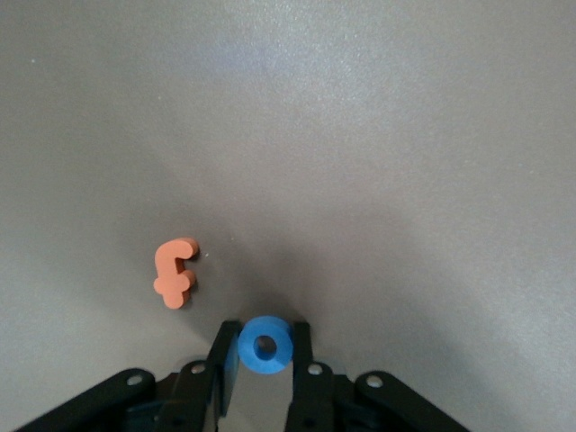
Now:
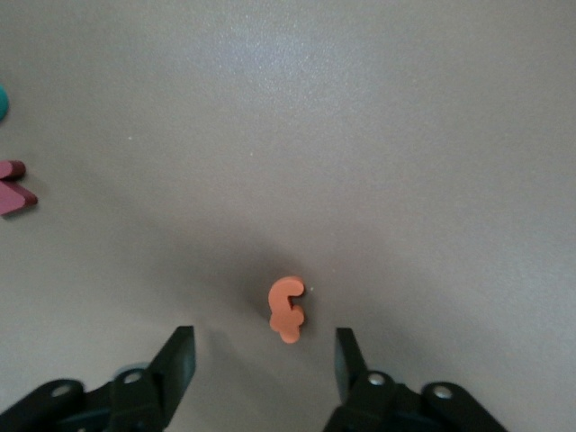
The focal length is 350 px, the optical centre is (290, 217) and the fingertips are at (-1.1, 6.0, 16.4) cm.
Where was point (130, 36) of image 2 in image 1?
out of view
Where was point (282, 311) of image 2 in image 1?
[168, 274]
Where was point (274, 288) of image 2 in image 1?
[163, 247]
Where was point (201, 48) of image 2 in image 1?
out of view
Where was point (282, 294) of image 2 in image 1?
[170, 255]
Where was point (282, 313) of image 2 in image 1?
[168, 276]
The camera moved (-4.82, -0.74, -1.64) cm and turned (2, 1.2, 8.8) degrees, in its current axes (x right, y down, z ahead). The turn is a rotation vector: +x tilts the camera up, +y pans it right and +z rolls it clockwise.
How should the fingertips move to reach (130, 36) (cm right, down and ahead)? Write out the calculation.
Same point in image 1: out of view, so can't triangulate
Depth ≈ 16.5 cm
Right of the camera ≈ -7.6 cm
Down from the camera ≈ -8.7 cm
From the fingertips = (right, down, depth) − fingertips = (-7.6, -8.7, 16.5) − (-1.1, 6.0, 16.4) = (-6.5, -14.7, 0.1) cm
Would the fingertips close on that exact spot? no
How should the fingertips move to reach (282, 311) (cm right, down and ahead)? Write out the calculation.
Same point in image 1: (168, 274)
Lens distortion: small
With the camera's turn undone = (168, 274) rotated by (-2, -1.2, -8.8) degrees = (170, 306)
Disparity in x = 170 − 282 = -112 px
Pixels from centre = 170 − 290 = -120 px
Depth = (focal length × move right − pixels from centre × move ahead) / disparity = (350 × (-4.82) − (-120) × (-1.64)) / (-112) = (-1687 − 196.8) / (-112) = -1883.8 / (-112) = 16.8 cm
Right of the camera = (x − centre x) × depth / focal length = (282 − 290) × 16.8 / 350 = -0.4 cm
Down from the camera = (y − centre y) × depth / focal length = (311 − 217) × 16.8 / 350 = 4.5 cm
From the fingertips = (right, down, depth) − fingertips = (-0.4, 4.5, 16.8) − (-1.1, 6.0, 16.4) = (0.7, -1.5, 0.4) cm
Would the fingertips close on that exact spot? maybe
